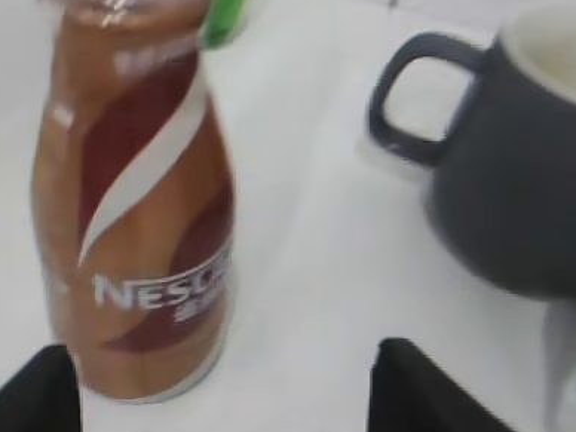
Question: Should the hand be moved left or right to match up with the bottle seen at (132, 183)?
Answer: Left

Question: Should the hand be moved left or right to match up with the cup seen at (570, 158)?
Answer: Right

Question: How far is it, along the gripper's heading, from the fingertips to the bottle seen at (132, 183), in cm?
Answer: Roughly 4.0cm

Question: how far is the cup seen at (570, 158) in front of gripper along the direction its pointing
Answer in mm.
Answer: Roughly 98mm

